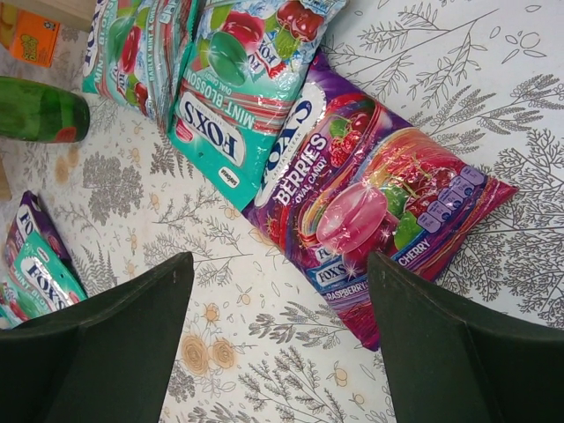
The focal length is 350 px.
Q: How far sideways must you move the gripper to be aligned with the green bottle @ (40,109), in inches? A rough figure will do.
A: 11 in to the left
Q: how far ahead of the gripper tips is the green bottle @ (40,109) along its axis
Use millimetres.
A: 252 mm
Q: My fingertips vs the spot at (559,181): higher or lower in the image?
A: lower
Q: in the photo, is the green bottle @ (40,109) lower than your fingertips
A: no
